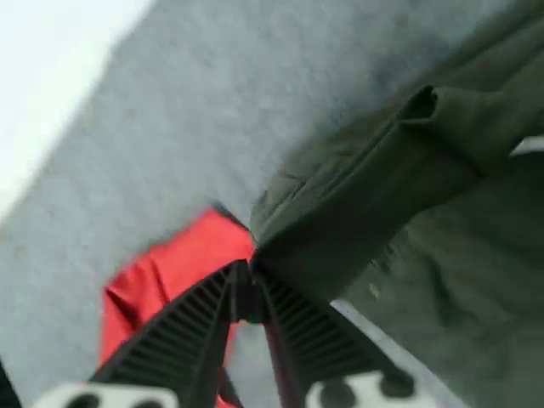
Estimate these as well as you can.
Along the viewing direction, how far away is the point at <403, 15> (centimetres)? Approx. 25.3 centimeters
What's the distance from my viewpoint to the red garment seen at <145, 294> (centimetres)? Approx. 32.1 centimeters
I want to know how far the point at <92, 363> is from the camera. [centimetres] Approx. 39.4 centimeters
Range to the point at <273, 314> (centimetres)? Approx. 10.4 centimeters
What's the camera's distance to the point at <204, 83> (centimetres)? Approx. 32.7 centimeters
Measure the red garment seen at <145, 294> to the point at <320, 352>, straight line. [centimetres] Approx. 26.3 centimeters
Between the point at <320, 352> and the point at <27, 280>, how much farther out is the latter (centimetres)? Approx. 35.4 centimeters
Camera-to-point at <522, 206> range (centimetres)? Approx. 19.6 centimeters
